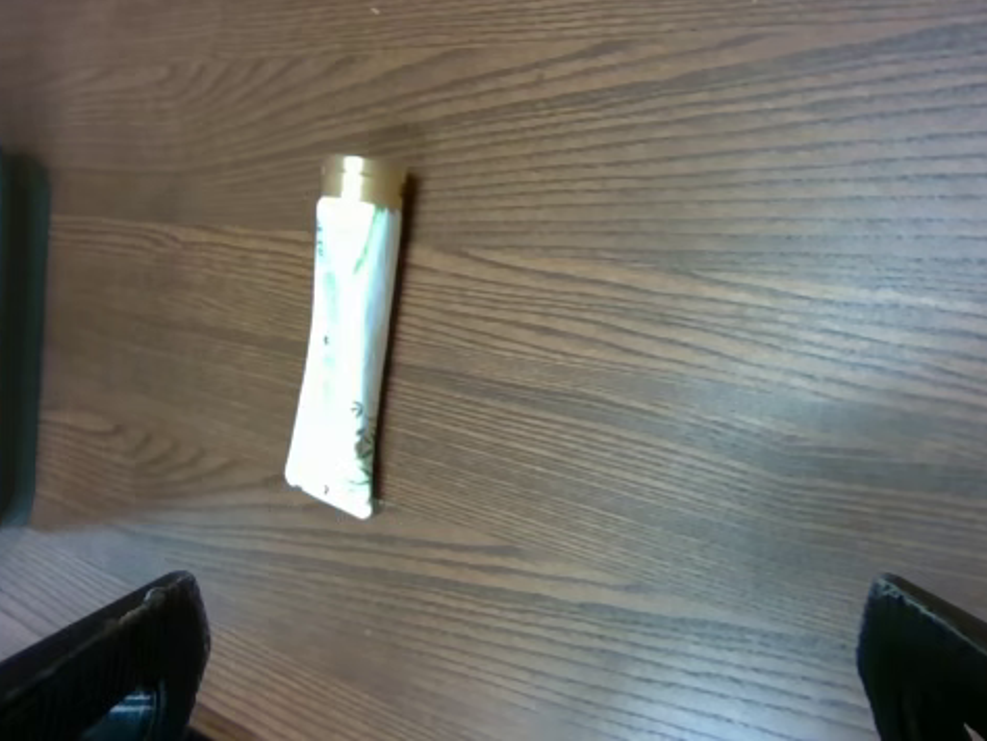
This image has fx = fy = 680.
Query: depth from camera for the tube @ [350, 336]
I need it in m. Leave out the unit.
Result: 0.393
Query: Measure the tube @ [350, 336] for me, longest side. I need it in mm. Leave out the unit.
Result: 214
